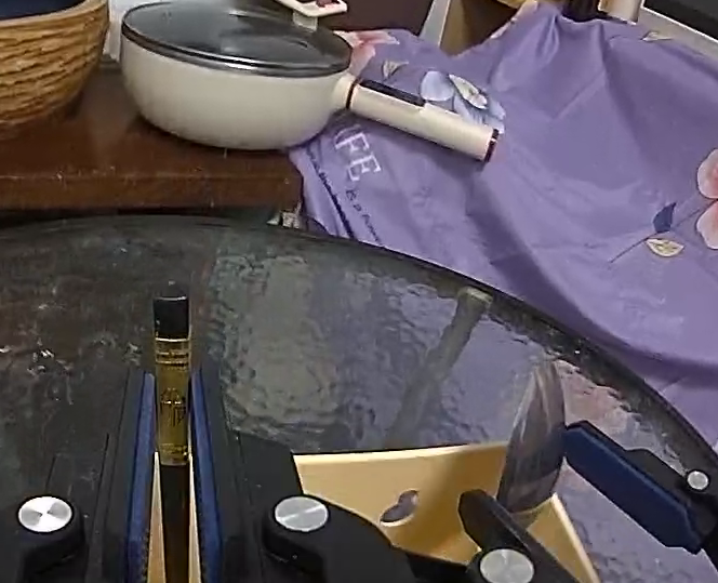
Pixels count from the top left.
**Question:** For this image, determine the depth of pixel (501, 175).
**Answer:** roughly 76.8cm

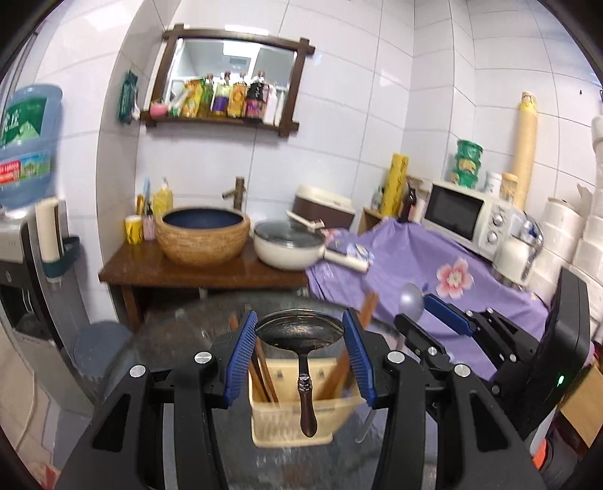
**Question:** For this image, determine the depth of pixel (286, 261).
**Answer:** roughly 82.7cm

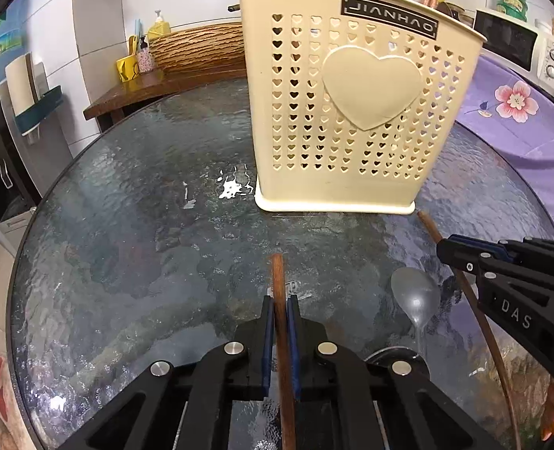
**Question:** For this image, determine the depth of pixel (296, 151).
**Answer:** roughly 14.3cm

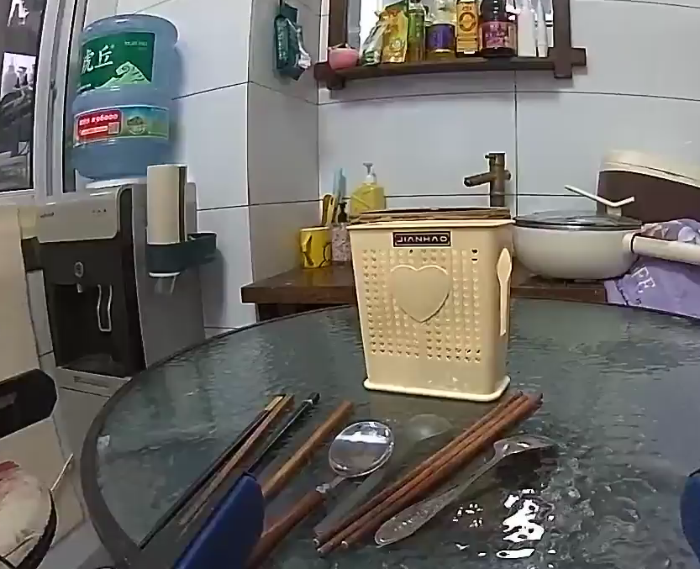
**Question:** For this image, determine the depth of pixel (40, 441).
**Answer:** roughly 112.0cm

